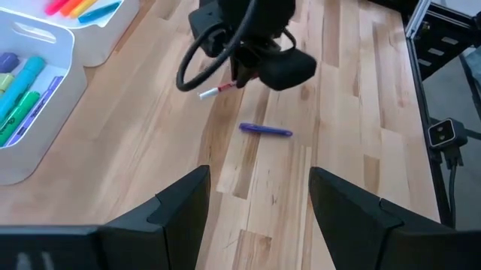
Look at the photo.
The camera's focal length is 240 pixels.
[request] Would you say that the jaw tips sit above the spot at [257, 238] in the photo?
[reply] Yes.
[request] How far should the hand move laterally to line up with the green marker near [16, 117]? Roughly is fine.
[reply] Left: 12 inches.
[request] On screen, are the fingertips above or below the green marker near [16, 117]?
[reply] The fingertips appear below the green marker near [16, 117] in the picture.
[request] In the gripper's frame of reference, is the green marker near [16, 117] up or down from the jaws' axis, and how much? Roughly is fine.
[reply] Down: 1 inch.
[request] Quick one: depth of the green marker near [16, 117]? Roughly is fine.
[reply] 12 inches.
